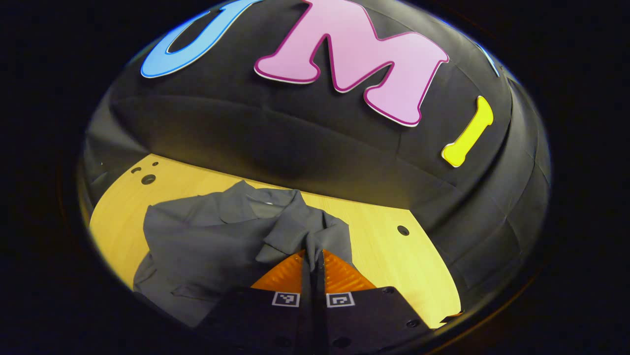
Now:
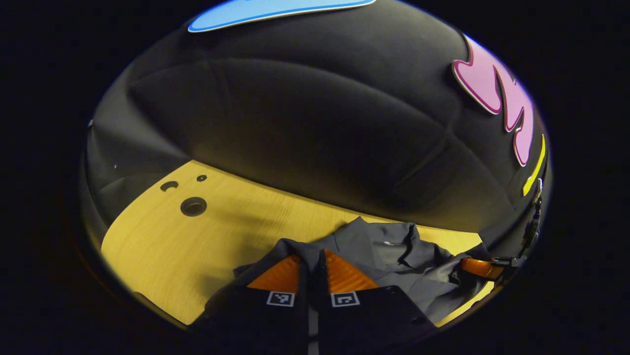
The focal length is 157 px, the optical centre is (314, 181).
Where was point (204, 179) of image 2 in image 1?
[158, 164]
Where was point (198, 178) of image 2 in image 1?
[155, 164]
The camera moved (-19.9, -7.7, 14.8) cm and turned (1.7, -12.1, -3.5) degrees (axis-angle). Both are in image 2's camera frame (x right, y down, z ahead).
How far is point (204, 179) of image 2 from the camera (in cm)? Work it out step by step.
Same point in image 1: (158, 164)
Lens distortion: too large to triangulate
Estimated depth ≈ 27.8 cm
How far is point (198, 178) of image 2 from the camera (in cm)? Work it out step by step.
Same point in image 1: (155, 164)
Lens distortion: too large to triangulate
Estimated depth ≈ 27.5 cm
